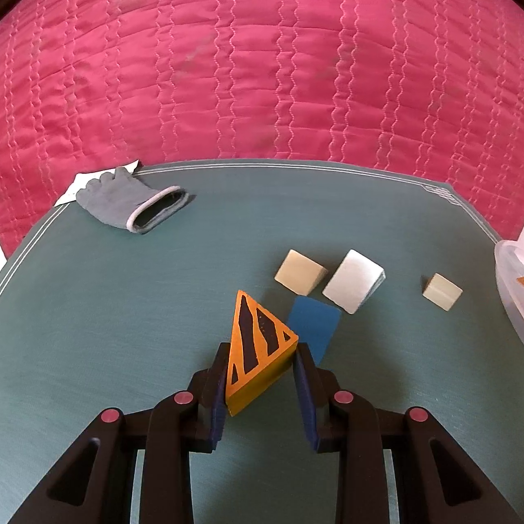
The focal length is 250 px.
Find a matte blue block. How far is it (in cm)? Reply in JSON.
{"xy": [313, 320], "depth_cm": 15.0}
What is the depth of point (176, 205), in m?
0.267
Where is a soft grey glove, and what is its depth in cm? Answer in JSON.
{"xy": [116, 198], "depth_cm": 26.2}
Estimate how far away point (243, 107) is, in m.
0.341
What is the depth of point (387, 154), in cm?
40.2
